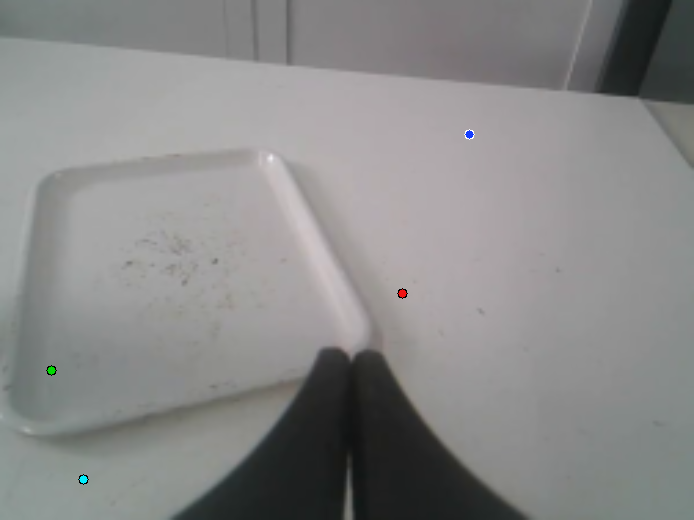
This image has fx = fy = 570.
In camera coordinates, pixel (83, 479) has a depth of 274 mm.
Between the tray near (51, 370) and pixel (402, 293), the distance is 211 mm.
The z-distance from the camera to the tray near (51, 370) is 321 mm.
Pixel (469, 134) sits 568 mm from the camera.
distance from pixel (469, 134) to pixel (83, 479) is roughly 445 mm
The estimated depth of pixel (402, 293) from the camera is 381 mm.
